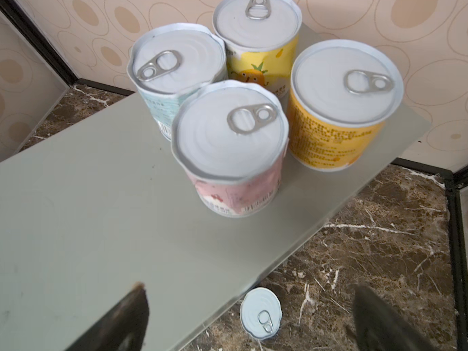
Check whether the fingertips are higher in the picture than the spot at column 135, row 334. Yes.
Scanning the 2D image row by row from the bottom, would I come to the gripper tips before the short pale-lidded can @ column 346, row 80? Yes.
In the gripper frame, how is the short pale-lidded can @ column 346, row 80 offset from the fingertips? Right: 6.9 cm, up: 6.8 cm, forward: 10.6 cm.
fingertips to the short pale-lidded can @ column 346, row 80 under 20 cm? Yes.
